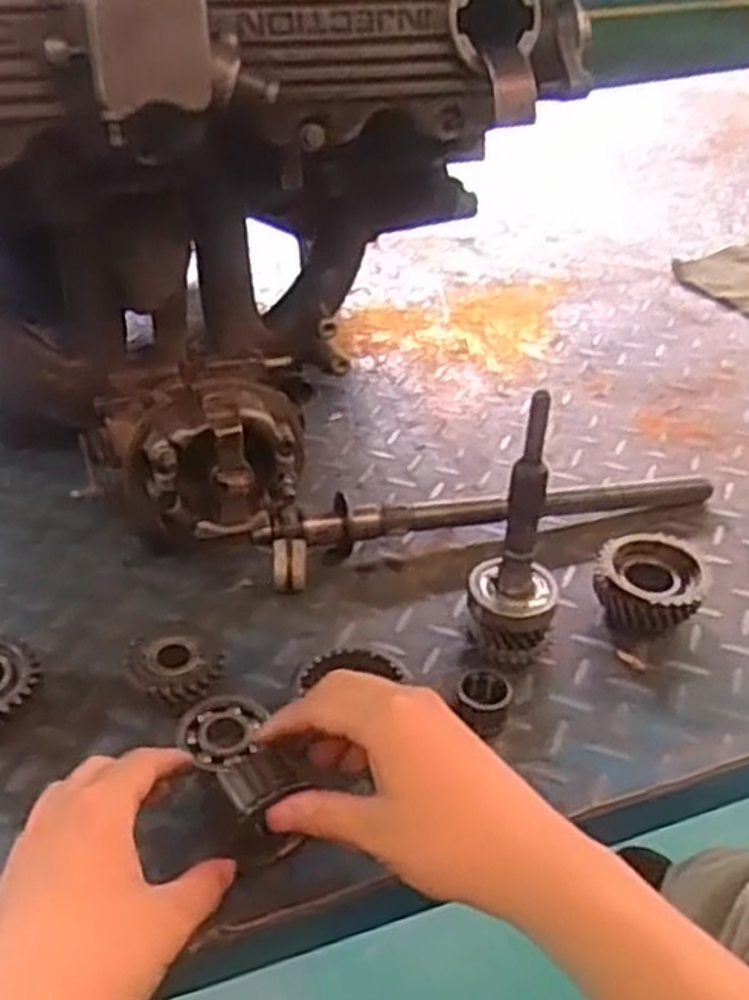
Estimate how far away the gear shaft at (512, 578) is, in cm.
55.9
